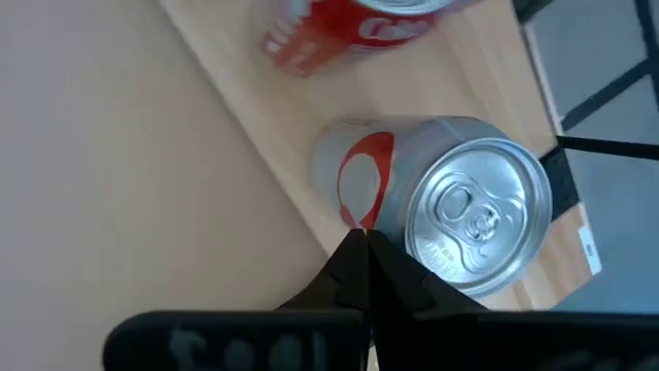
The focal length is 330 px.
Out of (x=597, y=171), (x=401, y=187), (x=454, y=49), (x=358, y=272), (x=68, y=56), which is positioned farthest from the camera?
(x=597, y=171)

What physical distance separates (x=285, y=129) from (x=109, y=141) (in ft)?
0.301

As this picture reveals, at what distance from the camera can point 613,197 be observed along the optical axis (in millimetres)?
1125

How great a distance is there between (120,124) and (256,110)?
0.069 meters

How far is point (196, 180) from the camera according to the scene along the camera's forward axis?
187mm

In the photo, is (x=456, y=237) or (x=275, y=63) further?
(x=275, y=63)

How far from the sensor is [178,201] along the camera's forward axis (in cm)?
18.6

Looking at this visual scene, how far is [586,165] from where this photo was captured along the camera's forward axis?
3.444ft

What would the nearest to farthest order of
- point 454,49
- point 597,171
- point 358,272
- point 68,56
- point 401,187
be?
1. point 358,272
2. point 401,187
3. point 68,56
4. point 454,49
5. point 597,171

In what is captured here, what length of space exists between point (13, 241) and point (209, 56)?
13.9 centimetres

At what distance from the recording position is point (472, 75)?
22.7 centimetres

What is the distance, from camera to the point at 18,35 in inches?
5.92

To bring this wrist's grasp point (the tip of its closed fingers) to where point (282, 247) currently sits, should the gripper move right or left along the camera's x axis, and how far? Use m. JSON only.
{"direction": "left", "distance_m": 0.042}

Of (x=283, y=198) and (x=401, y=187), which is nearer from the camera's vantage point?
(x=401, y=187)

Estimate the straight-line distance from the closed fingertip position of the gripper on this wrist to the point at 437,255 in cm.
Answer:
2.3

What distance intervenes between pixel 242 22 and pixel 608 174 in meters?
1.328

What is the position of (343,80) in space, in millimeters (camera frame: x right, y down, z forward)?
(7, -65, 204)

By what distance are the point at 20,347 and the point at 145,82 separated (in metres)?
0.162

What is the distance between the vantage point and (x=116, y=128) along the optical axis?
17.0 cm

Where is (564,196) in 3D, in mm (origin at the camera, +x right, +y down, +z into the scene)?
(200, 8, 285)

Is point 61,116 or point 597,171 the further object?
point 597,171

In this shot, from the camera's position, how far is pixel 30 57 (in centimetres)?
15.3

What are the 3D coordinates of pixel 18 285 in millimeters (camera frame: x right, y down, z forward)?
(-167, 53, 175)

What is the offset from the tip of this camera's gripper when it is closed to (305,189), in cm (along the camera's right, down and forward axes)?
(-2.7, -1.7, 9.7)

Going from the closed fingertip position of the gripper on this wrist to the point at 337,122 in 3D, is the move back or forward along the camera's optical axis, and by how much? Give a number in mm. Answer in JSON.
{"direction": "forward", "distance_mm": 96}

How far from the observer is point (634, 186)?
1.142 meters

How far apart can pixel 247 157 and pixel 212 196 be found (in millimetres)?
30
